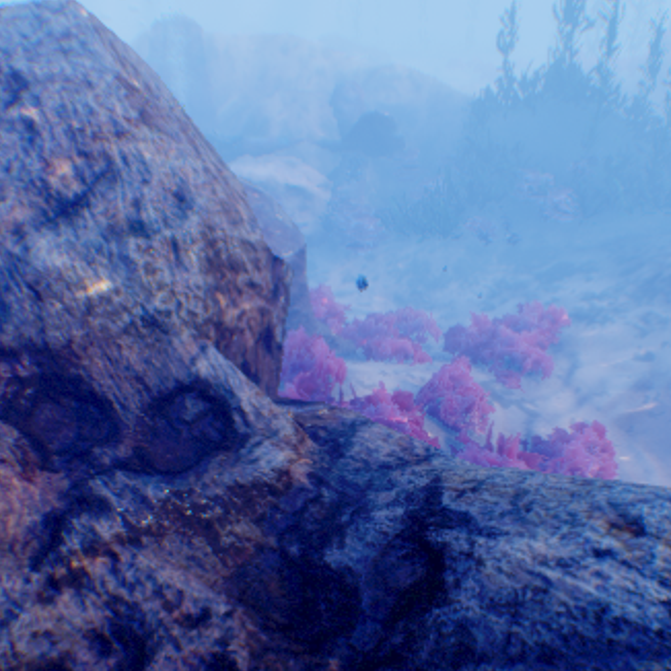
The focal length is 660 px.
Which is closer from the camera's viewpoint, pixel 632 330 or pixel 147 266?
pixel 147 266

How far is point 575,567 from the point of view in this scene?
9.52ft

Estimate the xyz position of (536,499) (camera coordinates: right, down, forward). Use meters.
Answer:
(1.13, 0.92, 3.50)

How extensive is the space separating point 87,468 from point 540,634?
2.93 meters

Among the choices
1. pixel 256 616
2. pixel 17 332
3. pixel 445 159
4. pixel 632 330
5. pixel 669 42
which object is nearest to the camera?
pixel 256 616

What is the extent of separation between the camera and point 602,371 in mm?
11440

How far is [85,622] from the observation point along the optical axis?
3.51 metres

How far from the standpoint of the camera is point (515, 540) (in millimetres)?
3144

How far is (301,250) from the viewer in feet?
38.5

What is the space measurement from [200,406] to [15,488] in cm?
122

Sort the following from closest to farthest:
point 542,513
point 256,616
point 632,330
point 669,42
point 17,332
point 542,513 < point 256,616 < point 17,332 < point 632,330 < point 669,42

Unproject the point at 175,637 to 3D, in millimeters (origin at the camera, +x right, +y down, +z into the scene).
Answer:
(-856, 1633, 3457)

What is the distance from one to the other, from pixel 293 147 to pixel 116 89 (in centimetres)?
1778

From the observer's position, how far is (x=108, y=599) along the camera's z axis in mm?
3576

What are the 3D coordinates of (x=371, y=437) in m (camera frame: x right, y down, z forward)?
(0.29, 0.80, 5.02)

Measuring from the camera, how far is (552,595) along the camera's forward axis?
2891mm

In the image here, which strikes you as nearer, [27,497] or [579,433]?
[27,497]

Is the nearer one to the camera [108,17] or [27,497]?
[27,497]

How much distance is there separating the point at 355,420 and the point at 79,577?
2365 millimetres

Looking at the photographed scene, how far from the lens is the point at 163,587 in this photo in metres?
3.61

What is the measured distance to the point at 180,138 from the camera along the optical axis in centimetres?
607

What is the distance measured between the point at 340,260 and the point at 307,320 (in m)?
8.72

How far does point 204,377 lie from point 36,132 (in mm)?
2174
